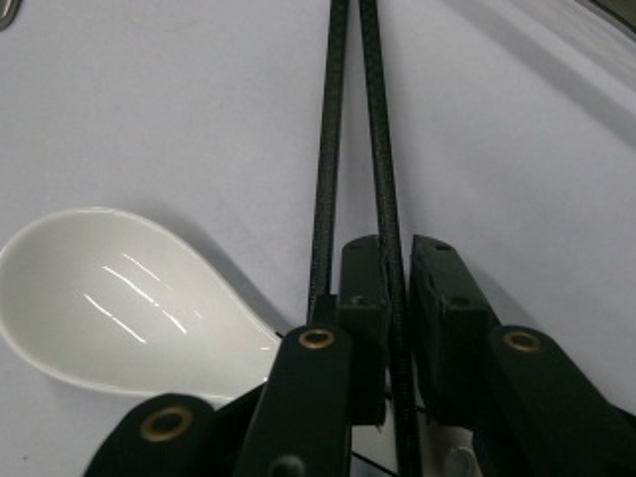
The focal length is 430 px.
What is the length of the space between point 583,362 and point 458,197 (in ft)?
0.17

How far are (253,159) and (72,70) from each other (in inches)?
3.06

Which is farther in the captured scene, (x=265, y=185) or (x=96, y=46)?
(x=96, y=46)

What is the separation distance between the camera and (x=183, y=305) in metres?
0.11

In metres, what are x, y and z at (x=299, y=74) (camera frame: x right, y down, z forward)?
(-0.006, -0.053, 0.140)

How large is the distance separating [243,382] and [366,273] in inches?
1.33

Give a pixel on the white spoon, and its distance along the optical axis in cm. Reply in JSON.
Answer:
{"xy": [120, 305], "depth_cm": 11.5}

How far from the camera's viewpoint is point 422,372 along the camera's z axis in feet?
0.26

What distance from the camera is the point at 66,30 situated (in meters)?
0.16

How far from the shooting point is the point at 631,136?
11.6 cm

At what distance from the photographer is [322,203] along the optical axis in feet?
0.37

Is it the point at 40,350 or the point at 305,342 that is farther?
the point at 40,350

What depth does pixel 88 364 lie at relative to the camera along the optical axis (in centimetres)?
10.8

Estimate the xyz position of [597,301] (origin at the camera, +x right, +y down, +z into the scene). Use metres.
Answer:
(0.071, 0.016, 0.104)

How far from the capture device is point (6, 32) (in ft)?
0.55

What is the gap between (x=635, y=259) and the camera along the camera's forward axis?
105 millimetres

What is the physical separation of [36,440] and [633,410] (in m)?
0.15

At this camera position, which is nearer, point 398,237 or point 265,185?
point 398,237
